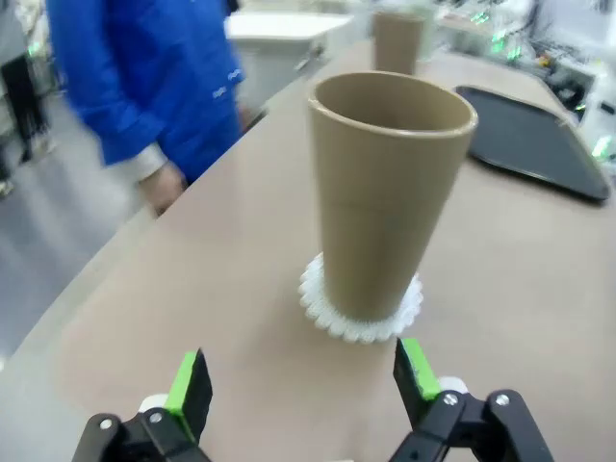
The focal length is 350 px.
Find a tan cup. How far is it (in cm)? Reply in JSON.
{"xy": [392, 134], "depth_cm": 13.3}
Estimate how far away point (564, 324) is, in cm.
24.3
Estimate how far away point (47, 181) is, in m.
2.033
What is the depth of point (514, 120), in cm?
53.9
